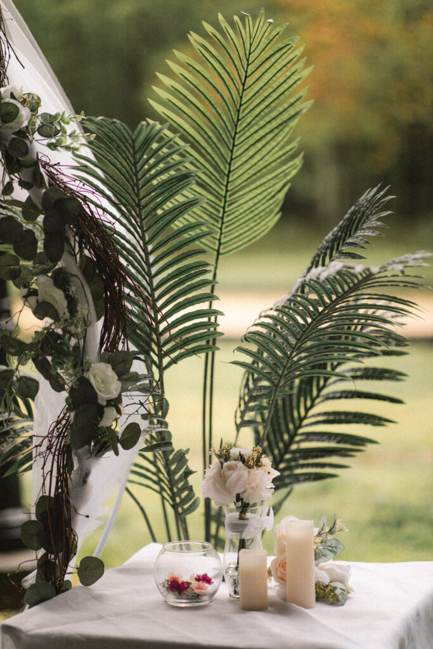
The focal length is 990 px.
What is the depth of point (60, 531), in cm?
169.1
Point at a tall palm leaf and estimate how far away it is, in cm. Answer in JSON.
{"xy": [236, 139], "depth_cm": 212.7}
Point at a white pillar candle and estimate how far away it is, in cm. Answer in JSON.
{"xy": [300, 563], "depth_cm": 162.8}
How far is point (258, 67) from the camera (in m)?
2.074
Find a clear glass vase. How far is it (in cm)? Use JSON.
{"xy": [240, 539], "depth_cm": 171.9}
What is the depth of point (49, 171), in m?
1.679
